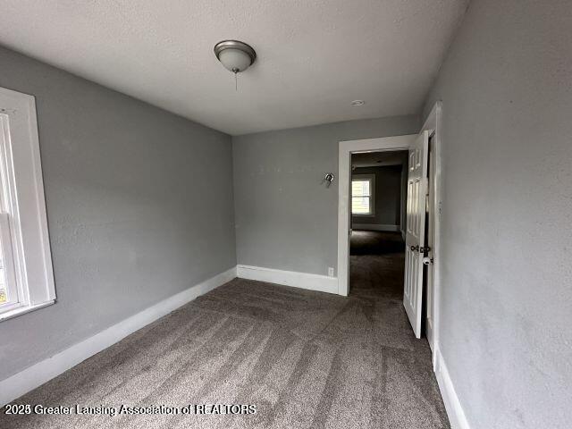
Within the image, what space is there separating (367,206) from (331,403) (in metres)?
7.83

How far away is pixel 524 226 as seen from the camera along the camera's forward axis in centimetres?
76

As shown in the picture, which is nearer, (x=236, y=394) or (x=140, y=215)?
(x=236, y=394)

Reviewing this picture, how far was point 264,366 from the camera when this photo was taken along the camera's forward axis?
1850 millimetres

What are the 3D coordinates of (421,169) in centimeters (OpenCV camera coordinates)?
(122, -41, 212)

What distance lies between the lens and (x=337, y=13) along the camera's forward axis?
1243 mm

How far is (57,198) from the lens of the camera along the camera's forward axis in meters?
1.76

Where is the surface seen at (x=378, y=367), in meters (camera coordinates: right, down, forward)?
(0.72, 1.19, 1.83)

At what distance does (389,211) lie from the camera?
840cm

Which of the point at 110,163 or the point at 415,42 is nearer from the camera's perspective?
the point at 415,42

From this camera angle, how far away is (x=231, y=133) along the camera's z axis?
3.59 meters

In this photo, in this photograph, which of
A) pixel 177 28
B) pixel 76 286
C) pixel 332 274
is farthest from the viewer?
pixel 332 274

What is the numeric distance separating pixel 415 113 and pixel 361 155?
327 centimetres

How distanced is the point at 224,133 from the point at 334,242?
2.28 metres

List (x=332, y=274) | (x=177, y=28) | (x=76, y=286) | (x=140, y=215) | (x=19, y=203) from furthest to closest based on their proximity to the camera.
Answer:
(x=332, y=274) > (x=140, y=215) > (x=76, y=286) > (x=19, y=203) > (x=177, y=28)

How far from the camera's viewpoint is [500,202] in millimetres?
918

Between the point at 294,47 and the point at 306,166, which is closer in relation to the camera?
the point at 294,47

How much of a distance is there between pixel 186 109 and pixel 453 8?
7.84 ft

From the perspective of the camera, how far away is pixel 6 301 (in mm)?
1579

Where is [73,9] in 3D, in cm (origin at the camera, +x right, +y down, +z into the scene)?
(-108, -105, 120)

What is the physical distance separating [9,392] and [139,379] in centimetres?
77

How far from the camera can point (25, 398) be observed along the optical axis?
1582mm

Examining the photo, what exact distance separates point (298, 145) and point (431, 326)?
2.56 metres
